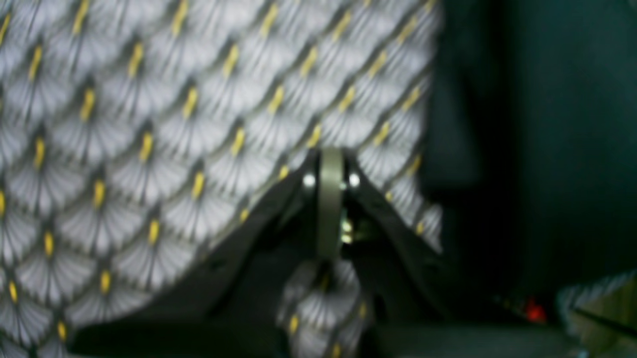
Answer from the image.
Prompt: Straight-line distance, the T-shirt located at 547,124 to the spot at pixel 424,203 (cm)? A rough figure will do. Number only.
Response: 7

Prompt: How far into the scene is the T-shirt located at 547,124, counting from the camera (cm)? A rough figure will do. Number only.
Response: 13

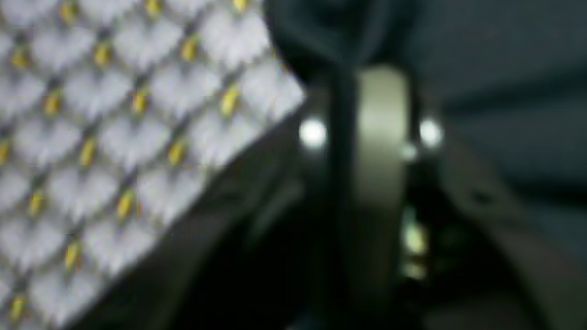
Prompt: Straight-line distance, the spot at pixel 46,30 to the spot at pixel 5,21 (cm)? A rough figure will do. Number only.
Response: 2

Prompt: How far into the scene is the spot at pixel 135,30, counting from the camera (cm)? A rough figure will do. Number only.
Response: 23

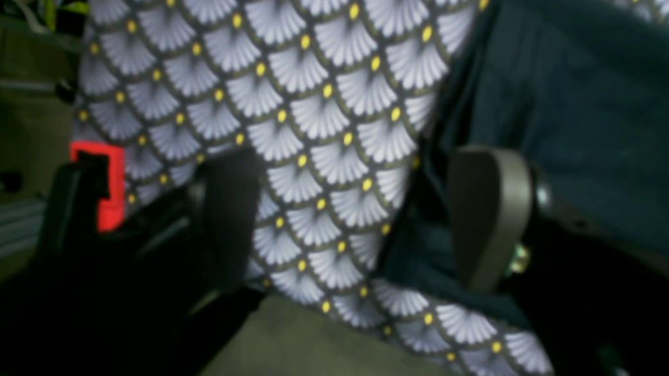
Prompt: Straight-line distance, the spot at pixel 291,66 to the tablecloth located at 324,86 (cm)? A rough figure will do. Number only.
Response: 2

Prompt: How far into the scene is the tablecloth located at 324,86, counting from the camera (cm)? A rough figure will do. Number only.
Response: 19

